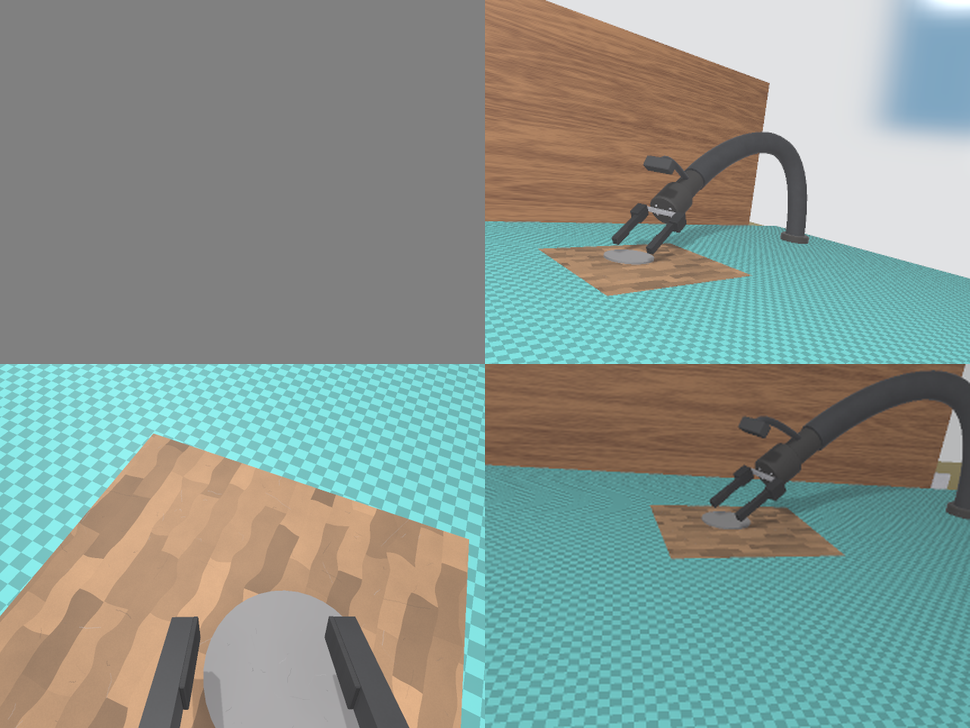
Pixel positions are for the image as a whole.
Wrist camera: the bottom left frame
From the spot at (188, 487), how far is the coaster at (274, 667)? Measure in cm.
14.5 cm

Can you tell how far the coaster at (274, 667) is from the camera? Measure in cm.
15.6 cm

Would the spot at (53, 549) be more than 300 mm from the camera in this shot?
no

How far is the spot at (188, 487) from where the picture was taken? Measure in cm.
21.9 cm

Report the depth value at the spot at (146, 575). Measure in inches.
7.2 in

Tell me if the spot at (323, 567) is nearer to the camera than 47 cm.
yes

